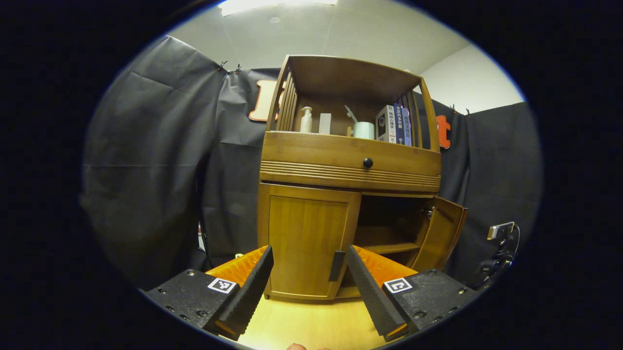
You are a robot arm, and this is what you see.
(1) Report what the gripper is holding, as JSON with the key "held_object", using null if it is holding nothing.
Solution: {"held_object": null}
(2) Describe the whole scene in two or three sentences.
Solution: A wide-angle view shows a wooden cabinet with an open shelf on top, a drawer in the middle and doors below, the right one standing open. The shelf holds a few items, including a pale bottle, a light-coloured cup-like container and some upright books or boxes. Dark cloth hangs behind the cabinet, and two black and orange gripper fingers reach in from the bottom.
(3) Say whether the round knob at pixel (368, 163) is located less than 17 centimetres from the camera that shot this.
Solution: no
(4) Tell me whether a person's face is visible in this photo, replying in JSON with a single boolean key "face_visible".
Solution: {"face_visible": false}
